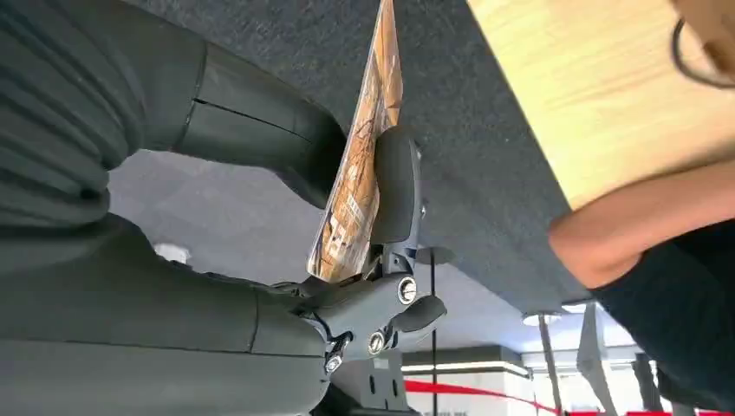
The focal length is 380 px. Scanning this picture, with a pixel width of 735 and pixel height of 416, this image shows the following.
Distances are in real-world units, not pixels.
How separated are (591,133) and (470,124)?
3.399 feet

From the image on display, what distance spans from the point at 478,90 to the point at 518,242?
1.222 m

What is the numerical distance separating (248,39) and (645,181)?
1.186 m

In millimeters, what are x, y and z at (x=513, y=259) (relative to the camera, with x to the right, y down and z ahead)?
(935, 316, 2410)

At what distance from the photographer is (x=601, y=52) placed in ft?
0.988

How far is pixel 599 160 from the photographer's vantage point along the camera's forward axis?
416 mm

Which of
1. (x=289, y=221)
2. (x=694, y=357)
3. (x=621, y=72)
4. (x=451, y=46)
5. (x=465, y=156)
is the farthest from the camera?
(x=289, y=221)

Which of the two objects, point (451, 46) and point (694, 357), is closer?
point (694, 357)

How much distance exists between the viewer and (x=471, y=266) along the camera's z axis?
2.552 meters

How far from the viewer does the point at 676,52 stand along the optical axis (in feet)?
0.967

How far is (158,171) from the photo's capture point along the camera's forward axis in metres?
2.018

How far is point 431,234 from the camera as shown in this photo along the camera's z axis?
87.69 inches

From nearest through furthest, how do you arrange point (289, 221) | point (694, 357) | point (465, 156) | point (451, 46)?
point (694, 357)
point (451, 46)
point (465, 156)
point (289, 221)

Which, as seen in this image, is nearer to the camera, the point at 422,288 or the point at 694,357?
the point at 694,357

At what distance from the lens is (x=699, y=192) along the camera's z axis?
39.0cm

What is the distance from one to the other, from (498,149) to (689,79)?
120.0 centimetres

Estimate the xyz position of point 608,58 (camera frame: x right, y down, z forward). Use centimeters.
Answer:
(19.7, -12.5, 30.5)

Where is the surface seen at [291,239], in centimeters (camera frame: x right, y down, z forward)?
(-52.8, 20.1, 258.8)

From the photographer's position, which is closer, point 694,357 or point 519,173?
point 694,357

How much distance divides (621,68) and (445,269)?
7.834 feet

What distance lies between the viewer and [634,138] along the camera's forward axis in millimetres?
379

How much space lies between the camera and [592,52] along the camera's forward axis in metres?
0.302

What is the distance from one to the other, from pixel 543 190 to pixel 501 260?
842 mm
